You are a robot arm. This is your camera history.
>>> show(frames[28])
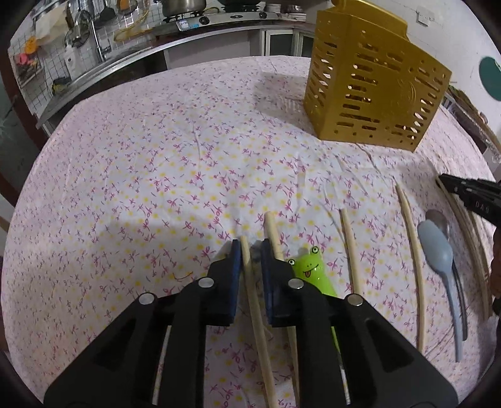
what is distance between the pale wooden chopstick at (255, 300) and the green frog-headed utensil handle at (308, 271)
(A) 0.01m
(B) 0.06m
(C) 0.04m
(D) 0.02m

C

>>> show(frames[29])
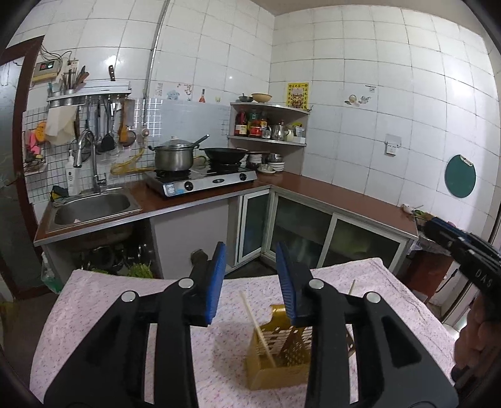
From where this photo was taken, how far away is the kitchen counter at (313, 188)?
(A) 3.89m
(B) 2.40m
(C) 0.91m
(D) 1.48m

D

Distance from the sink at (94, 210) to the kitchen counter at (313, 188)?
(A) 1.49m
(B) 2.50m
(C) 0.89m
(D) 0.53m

A

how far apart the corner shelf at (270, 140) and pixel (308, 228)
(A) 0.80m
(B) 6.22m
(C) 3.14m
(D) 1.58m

A

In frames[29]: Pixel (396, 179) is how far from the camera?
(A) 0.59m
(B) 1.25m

B

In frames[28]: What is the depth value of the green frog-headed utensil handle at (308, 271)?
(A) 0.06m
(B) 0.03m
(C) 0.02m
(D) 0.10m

D

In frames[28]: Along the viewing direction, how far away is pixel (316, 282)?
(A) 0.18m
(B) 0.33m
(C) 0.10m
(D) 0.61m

C

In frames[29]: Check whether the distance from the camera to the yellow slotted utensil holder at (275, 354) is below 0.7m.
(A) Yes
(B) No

A

